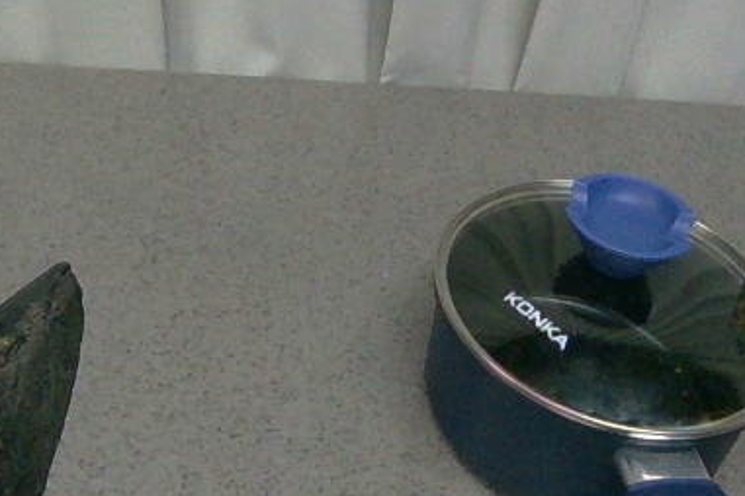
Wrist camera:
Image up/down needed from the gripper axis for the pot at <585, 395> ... down
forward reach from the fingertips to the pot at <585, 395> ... 157 millimeters
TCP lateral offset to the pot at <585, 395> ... 100 millimeters to the right
